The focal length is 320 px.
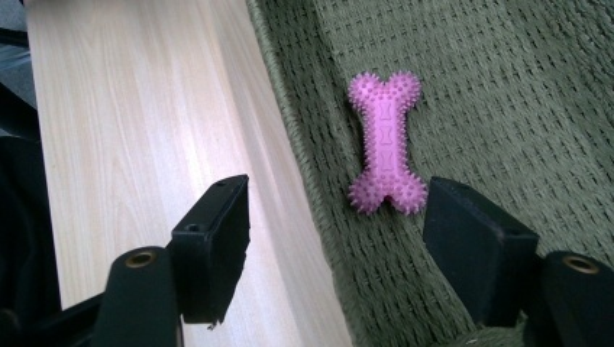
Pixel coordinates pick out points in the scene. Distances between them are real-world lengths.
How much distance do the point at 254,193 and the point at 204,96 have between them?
111 millimetres

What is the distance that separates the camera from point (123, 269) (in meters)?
0.063

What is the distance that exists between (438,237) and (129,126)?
30.9 centimetres

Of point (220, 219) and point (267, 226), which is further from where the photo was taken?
point (267, 226)

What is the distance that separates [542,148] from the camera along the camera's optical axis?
10.30 inches

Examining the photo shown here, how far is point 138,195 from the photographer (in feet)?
0.947

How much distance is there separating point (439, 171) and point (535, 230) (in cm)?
8.5

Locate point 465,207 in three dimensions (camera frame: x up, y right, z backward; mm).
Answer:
(-9, 41, -80)

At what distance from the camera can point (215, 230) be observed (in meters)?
0.071

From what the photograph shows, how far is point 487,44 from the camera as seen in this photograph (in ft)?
0.949

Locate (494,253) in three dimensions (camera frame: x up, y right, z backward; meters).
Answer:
(-0.018, 0.042, -0.069)

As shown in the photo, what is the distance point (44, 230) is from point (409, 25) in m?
0.446

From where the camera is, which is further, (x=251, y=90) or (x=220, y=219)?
(x=251, y=90)

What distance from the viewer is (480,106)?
0.905 ft

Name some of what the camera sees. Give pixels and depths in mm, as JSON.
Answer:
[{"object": "pink spiky bone toy", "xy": [387, 145], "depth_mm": 245}]

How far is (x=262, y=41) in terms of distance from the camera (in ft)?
0.574

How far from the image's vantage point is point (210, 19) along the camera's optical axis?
0.329 metres
